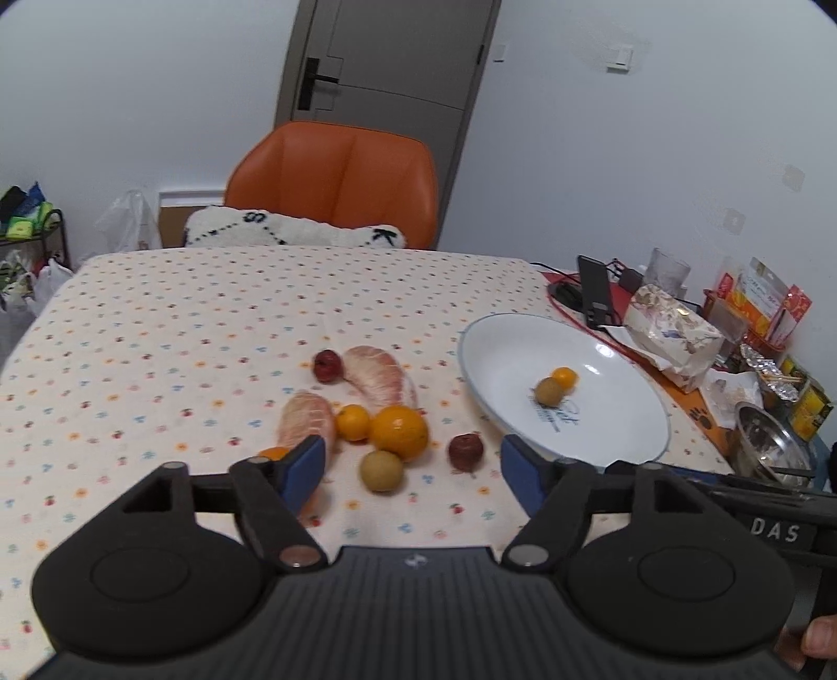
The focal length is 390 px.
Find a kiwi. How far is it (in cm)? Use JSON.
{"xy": [382, 468], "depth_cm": 22.3}
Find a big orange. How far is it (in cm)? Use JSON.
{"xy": [399, 428], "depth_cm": 23.7}
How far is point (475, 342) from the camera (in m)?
0.344
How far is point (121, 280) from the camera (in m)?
0.356
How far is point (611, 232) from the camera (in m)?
1.012
